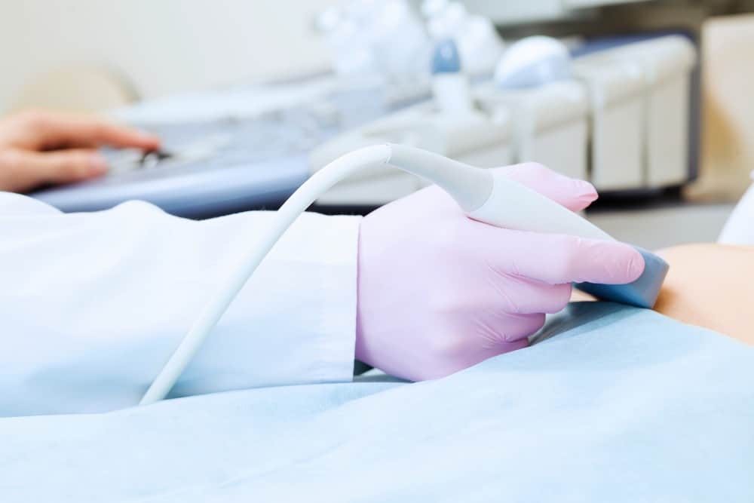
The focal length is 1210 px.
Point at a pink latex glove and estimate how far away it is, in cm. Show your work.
Position in the image: (469, 278)
Edge pixels: (358, 314), (629, 246)
Apparent size = √((629 − 358)² + (314 − 246)²) = 279 px
Physical size ≈ 14.5 cm
Depth = focal length × physical size ÷ apparent size = 1210 × 14.5 ÷ 279 = 62.9 cm
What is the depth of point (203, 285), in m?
0.645
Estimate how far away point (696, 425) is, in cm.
51.8
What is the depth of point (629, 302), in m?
0.642
